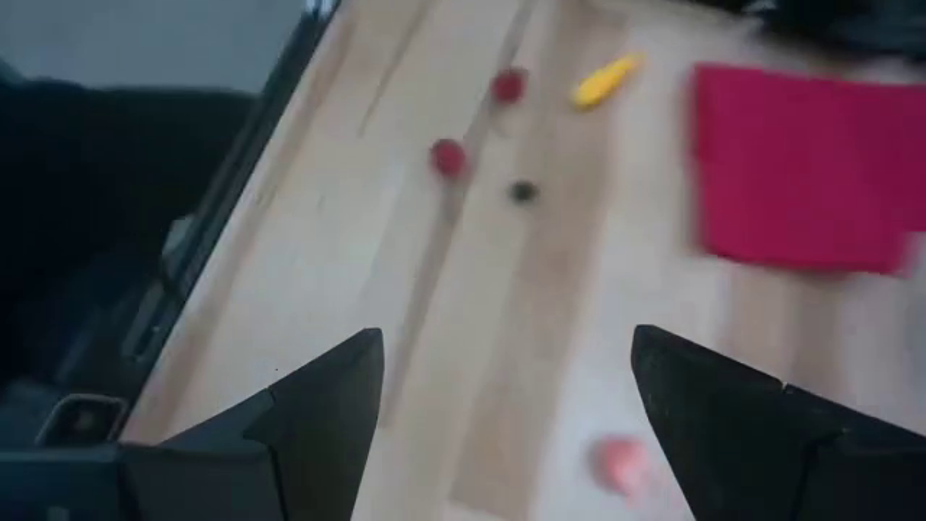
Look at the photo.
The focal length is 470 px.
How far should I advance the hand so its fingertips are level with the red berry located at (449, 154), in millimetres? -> 220
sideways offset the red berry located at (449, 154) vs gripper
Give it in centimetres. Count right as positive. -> -2.1
